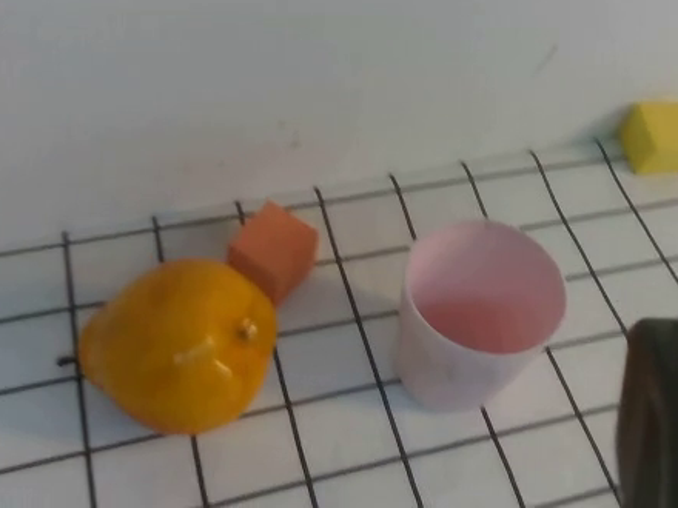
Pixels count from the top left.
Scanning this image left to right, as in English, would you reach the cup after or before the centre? After
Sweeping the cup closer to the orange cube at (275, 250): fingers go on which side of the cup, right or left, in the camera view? Right
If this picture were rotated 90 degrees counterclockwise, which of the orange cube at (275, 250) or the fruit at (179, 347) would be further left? The orange cube
